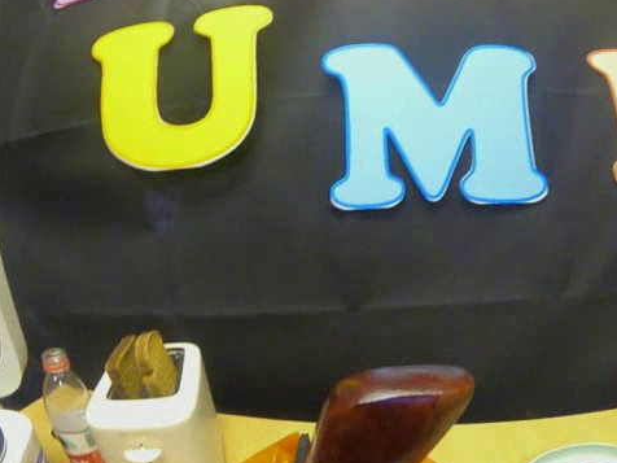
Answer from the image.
**Of the small bottle at (71,422) and the spoon at (366,459), which one is farther from the camera?
[a] the small bottle
[b] the spoon**
a

**delta depth pixel (29,154) vs the white toaster at (154,435)?
[a] 33.2 cm
[b] 57.7 cm**
a

**How far is pixel (491,402) from where the picture was taken?
[a] 58.5 cm
[b] 82.5 cm**
a

**Distance of pixel (328,29) from the lens?
[a] 106.4 cm
[b] 334.7 cm
[c] 188.7 cm
[d] 60.0 cm**
d

**I'd like the distance from the camera to pixel (558,125).
[a] 114.4 cm
[b] 56.2 cm**
b

